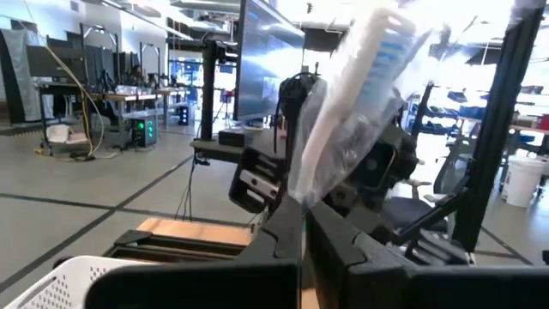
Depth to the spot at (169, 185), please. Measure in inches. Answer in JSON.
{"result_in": 125.8}

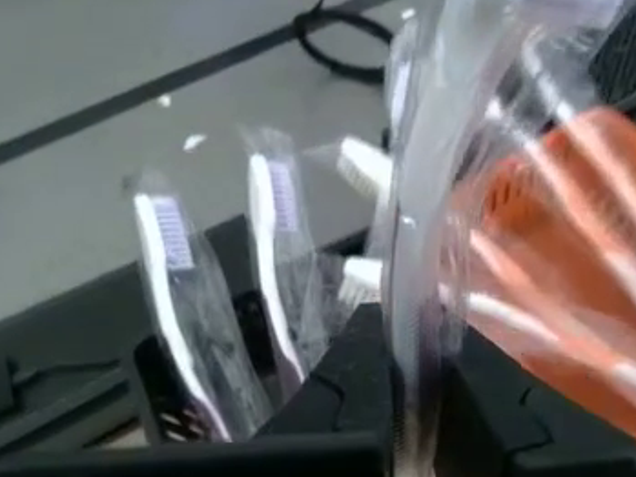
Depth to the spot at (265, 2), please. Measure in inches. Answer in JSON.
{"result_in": 68.9}

